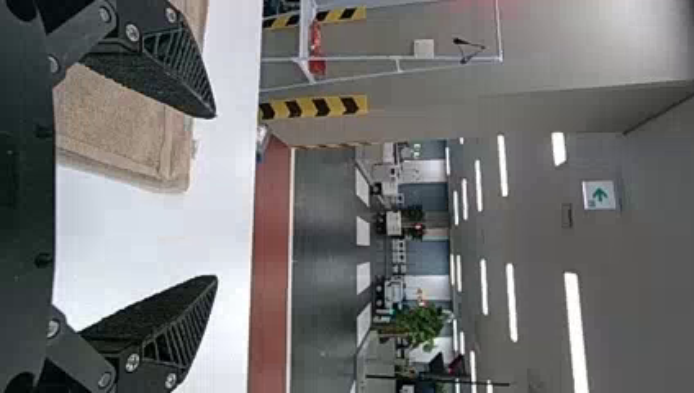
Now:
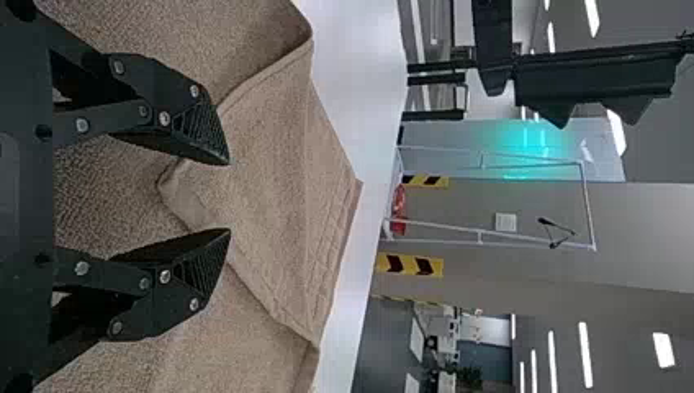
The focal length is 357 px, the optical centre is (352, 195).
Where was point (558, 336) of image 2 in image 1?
[483, 162]
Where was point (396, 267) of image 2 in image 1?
[323, 110]
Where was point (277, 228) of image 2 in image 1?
out of view
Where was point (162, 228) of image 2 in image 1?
out of view
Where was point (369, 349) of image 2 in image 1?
[316, 198]
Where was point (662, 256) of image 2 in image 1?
[558, 59]
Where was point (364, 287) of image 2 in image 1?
[251, 75]
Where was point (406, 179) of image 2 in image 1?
[321, 15]
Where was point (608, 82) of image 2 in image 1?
out of view
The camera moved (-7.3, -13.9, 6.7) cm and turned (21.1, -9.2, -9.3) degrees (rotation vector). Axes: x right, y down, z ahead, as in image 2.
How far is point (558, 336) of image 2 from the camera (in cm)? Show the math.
Match in image 1: (483, 162)
Lens distortion: small
Without the rotation = (483, 162) rotated by (-21.1, 9.2, 9.3) degrees = (554, 329)
Disparity in y = 329 − 336 = -7 px, too small to triangulate
Estimated depth ≈ 679.8 cm
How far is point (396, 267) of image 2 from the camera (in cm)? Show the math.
Match in image 1: (323, 110)
Lens distortion: small
Without the rotation = (323, 110) rotated by (-21.1, 9.2, 9.3) degrees = (384, 244)
Disparity in y = 244 − 267 = -23 px
Pixels from centre = 244 − 195 = 49 px
Depth = (focal length × move down − pixels from centre × move ahead) / disparity = (357 × (-13.9) − 49 × 6.7) / (-23) = (-4962.3 − 328.3) / (-23) = -5290.6 / (-23) = 230.0 cm
